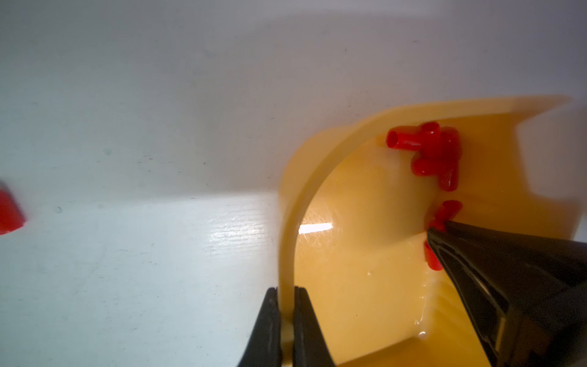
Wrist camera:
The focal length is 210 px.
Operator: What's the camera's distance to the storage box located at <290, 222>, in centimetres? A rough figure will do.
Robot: Roughly 8 centimetres from the viewpoint.
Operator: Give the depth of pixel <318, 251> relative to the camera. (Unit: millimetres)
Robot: Depth: 155 millimetres.
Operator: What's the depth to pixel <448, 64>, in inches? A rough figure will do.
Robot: Depth: 5 inches.
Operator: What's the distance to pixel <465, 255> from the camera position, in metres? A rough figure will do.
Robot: I'd say 0.13 metres.
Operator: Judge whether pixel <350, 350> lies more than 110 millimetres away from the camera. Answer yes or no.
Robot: yes
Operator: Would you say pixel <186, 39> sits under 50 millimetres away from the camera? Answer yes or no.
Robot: no
